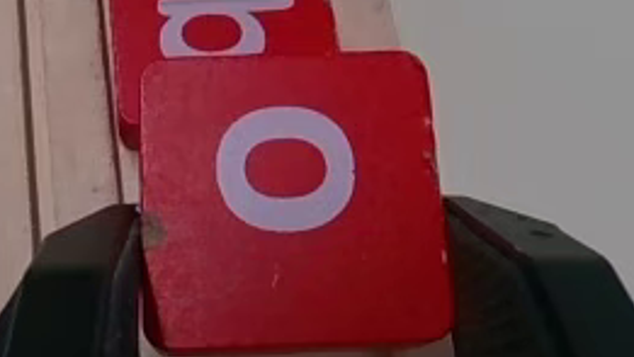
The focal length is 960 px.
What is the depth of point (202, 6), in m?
0.122
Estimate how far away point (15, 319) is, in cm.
7.5
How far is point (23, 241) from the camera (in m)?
0.121
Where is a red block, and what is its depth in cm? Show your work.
Location: (290, 173)
Endpoints: (144, 209), (440, 197)
Span in the image = sqrt((440 - 144)**2 + (209 - 197)**2) = 296 px
True span ~ 2.9 cm
Distance = focal length * true span / span in the image = 960 * 2.9 / 296 = 9.4 cm
